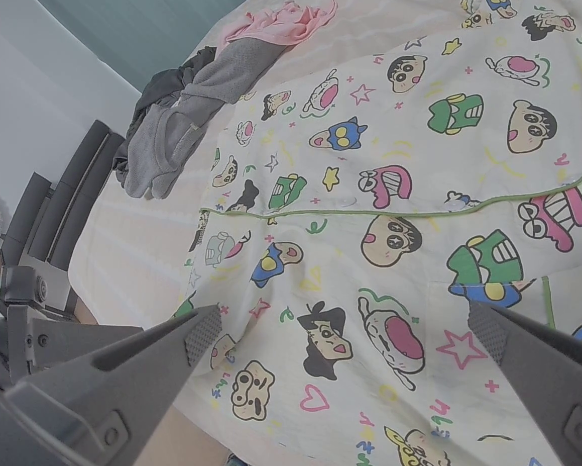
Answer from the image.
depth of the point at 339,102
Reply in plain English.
Close to 257 mm.
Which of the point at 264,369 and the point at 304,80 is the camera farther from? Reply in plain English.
Farther: the point at 304,80
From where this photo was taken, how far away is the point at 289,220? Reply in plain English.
237 mm, roughly.
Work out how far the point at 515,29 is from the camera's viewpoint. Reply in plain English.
About 146 mm from the camera.
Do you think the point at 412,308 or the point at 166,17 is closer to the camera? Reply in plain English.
The point at 412,308 sits closer.
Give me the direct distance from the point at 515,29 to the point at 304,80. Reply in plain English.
I get 256 mm.
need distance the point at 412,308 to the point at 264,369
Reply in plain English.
My estimate is 129 mm.
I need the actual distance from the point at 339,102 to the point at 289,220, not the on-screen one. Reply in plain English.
Best guess: 141 mm.
